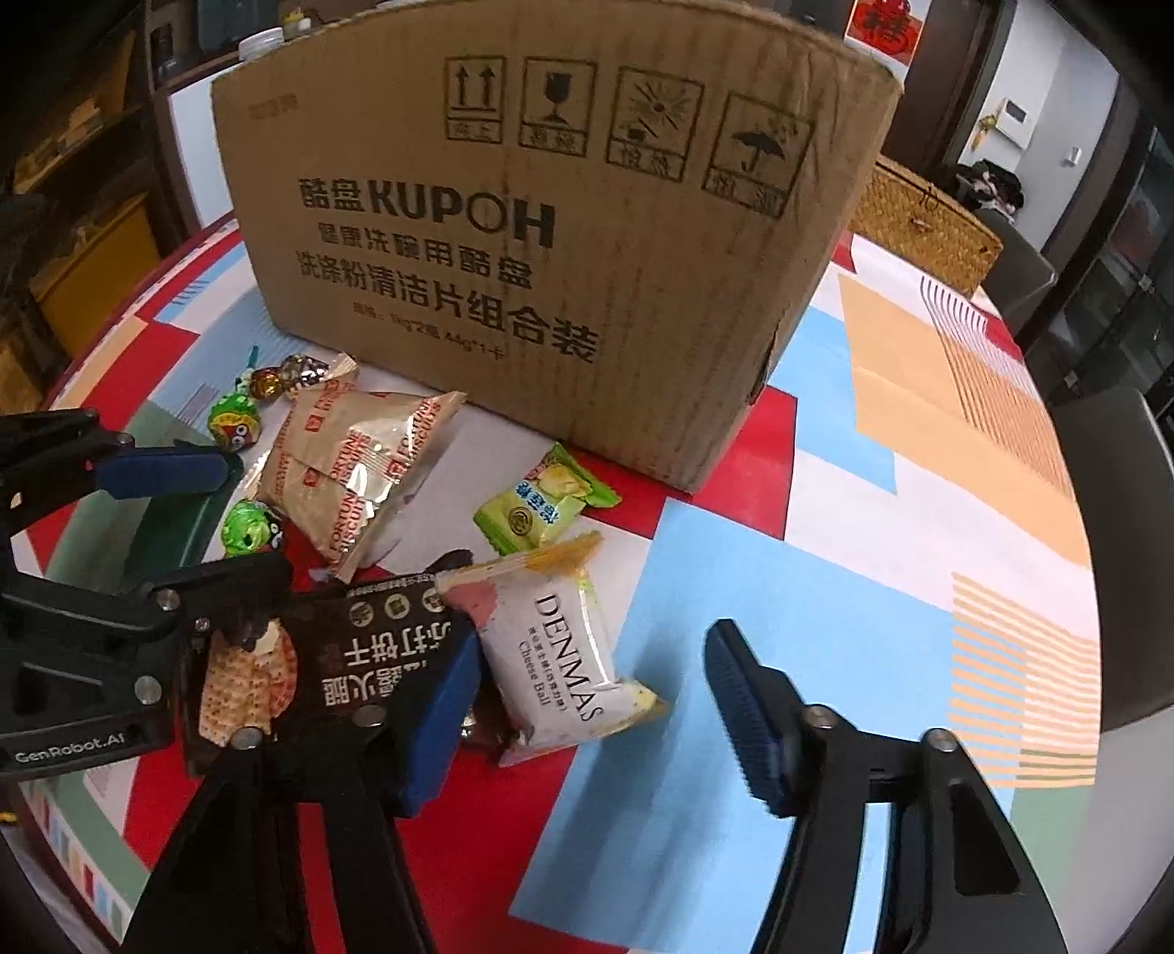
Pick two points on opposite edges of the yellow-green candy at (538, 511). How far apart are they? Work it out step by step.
Actual size ≈ 4.2 cm
Edge pixels: (493, 548), (587, 471)
Apparent size = √((587 - 493)² + (548 - 471)²) = 122 px
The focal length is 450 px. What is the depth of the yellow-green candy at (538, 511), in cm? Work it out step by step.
Distance = focal length · actual size / apparent size = 450 · 4.2 / 122 = 15.5 cm
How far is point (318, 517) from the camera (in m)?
0.12
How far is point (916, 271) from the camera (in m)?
0.35
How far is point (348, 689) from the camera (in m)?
0.11
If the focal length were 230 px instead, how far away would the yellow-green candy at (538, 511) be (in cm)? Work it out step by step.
Distance = focal length · actual size / apparent size = 230 · 4.2 / 122 = 7.9 cm
